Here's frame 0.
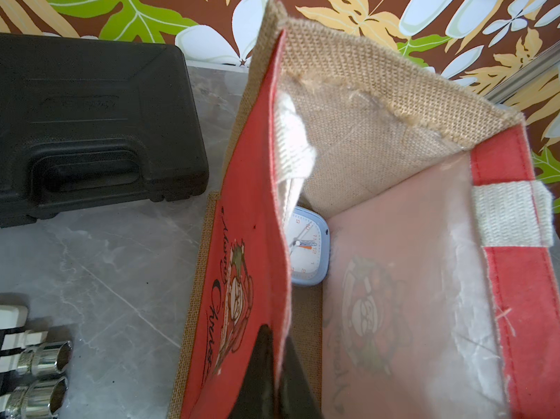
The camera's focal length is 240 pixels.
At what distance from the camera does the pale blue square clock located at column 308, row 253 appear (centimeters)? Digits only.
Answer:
30.3
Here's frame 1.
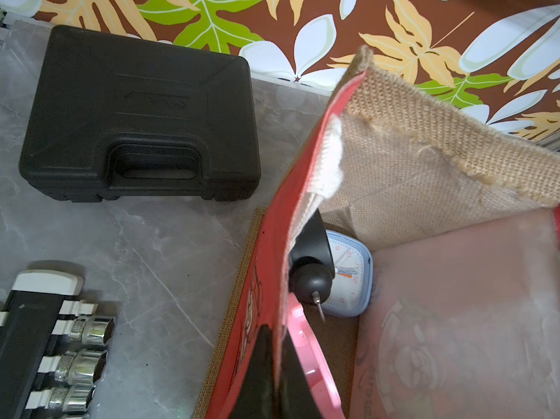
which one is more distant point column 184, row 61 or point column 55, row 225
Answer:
point column 184, row 61
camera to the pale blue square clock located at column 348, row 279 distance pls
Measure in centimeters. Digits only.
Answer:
30.1
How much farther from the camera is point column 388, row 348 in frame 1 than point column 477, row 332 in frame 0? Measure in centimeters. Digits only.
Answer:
9.1
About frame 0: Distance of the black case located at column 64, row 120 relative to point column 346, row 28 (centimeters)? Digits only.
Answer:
44.8
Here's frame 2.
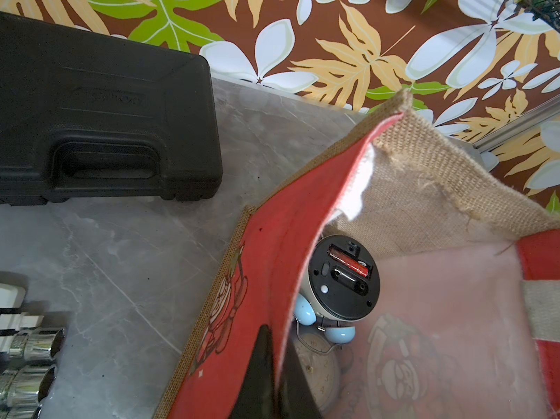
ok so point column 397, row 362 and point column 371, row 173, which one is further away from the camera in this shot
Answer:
point column 397, row 362
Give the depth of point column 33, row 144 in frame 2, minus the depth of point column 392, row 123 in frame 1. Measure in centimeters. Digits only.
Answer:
7.3
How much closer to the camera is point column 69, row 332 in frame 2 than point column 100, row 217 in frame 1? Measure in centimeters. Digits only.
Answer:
4.4
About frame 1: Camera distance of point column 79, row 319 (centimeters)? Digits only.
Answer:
21.9
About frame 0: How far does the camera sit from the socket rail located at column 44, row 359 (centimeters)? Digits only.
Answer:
20.2
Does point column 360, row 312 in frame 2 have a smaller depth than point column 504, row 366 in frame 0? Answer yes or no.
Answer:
no
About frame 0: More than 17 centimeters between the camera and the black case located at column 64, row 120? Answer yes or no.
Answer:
yes
